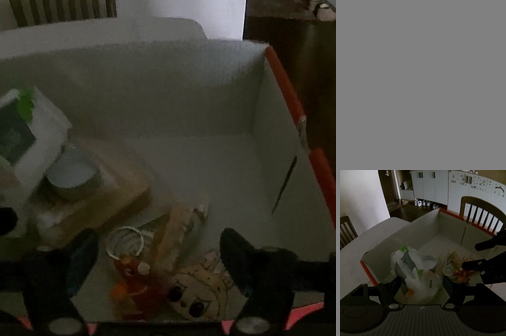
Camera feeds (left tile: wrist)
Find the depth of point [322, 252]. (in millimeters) I'd say 157 mm.
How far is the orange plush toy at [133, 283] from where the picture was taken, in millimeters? It's roughly 201 mm from the lens.
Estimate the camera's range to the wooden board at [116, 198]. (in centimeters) I'd say 24 cm.
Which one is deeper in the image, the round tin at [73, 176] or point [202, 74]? Point [202, 74] is the farther one.
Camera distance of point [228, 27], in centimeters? I'd estimate 123 cm.
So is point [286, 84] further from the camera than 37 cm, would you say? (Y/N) N.
